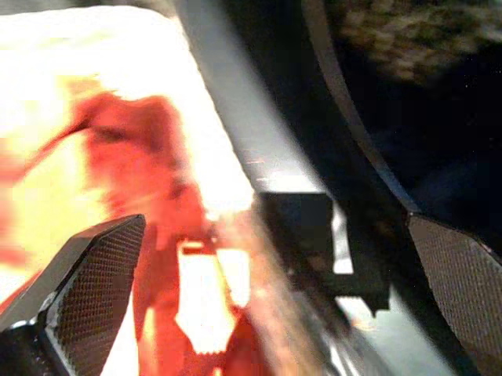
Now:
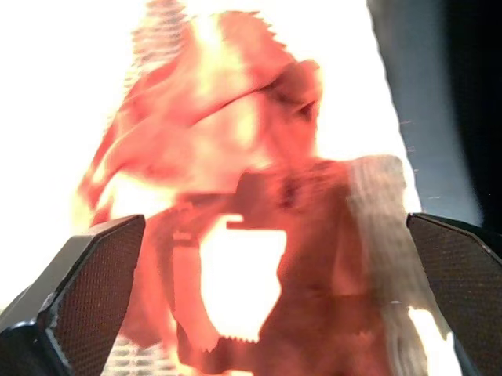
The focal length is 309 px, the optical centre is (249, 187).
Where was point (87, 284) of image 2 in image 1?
on the gripper
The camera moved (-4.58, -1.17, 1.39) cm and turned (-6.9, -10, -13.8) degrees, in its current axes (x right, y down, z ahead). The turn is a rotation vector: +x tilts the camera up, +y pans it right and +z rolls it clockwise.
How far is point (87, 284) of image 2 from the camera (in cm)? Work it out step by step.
Same point in image 1: it moves with the camera, so can't triangulate
Depth: about 7.5 cm
